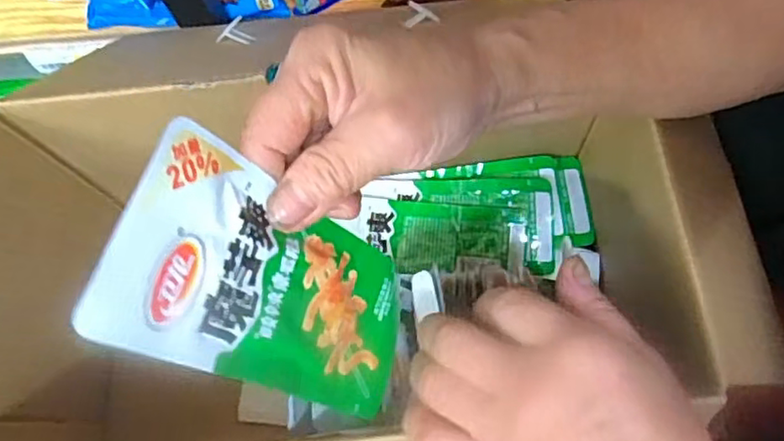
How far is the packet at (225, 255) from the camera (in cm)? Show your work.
Endpoints: (113, 229), (393, 368)
Real size: about 11.9 cm
Apparent size = sqrt((393 - 113)^2 + (368 - 229)^2) = 313 px
Focal length: about 620 px
Distance from the camera = focal length * real size / apparent size = 620 * 11.9 / 313 = 23.6 cm
